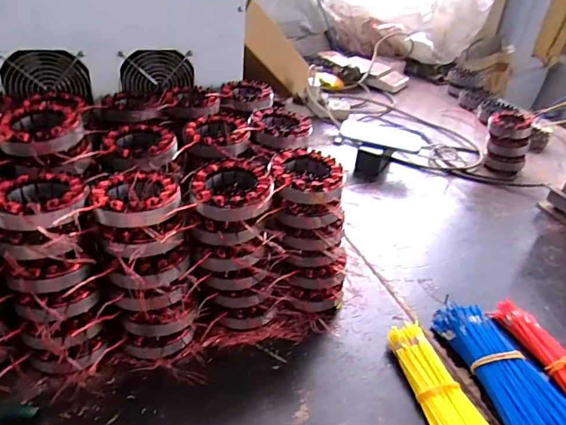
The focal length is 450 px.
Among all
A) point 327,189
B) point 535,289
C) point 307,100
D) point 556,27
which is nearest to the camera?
point 327,189

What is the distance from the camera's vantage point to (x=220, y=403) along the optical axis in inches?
18.57

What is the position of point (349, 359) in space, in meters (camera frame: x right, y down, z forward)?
(0.079, 0.174, 0.530)

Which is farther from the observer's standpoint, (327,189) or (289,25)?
(289,25)

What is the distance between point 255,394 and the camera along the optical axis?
483 mm

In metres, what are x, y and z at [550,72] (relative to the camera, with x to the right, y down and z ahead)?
(1.234, -0.643, 2.056)

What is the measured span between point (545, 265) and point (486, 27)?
4.616ft

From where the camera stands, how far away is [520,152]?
3.210 ft

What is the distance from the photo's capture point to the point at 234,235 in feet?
1.53

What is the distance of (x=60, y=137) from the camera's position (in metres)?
0.50

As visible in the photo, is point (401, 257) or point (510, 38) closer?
point (401, 257)

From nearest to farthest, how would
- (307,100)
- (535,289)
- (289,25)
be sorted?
1. (535,289)
2. (307,100)
3. (289,25)

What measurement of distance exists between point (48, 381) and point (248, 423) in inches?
8.39

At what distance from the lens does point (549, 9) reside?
5.995ft

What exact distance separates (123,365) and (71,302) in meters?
0.10

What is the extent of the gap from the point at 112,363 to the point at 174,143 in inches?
10.55

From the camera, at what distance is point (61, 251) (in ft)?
1.41

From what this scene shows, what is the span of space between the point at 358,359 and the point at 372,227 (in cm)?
29.8

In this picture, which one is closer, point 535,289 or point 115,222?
point 115,222

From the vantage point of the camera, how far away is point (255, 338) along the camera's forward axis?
1.777 ft

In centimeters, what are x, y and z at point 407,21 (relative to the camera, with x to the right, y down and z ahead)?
(46.9, -71.6, 169.2)

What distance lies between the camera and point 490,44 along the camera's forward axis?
1.80m

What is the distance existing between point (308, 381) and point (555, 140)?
0.98m
